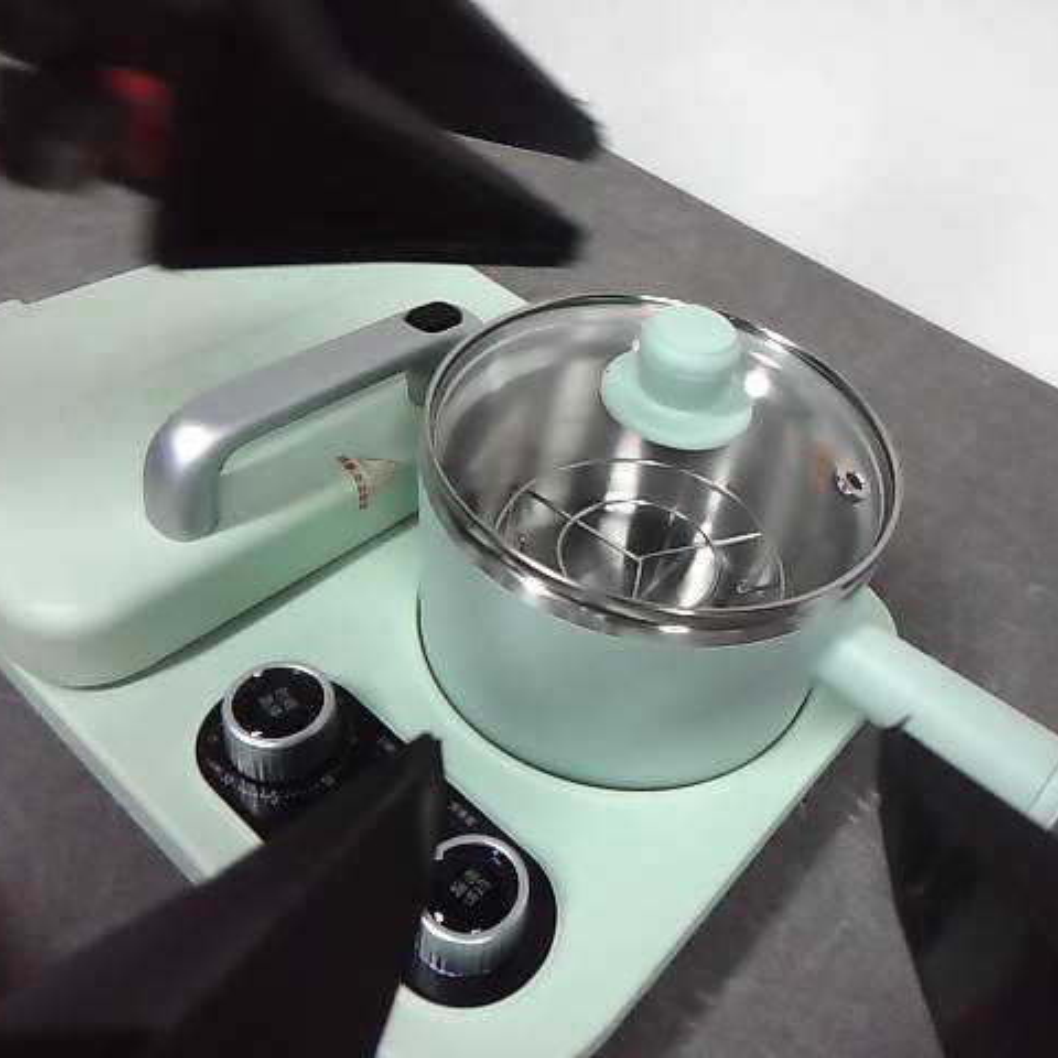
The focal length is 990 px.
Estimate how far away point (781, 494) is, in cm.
35.5
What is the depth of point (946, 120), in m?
0.643
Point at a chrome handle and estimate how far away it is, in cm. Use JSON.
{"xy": [188, 452], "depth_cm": 31.4}
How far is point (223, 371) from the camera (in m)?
0.391
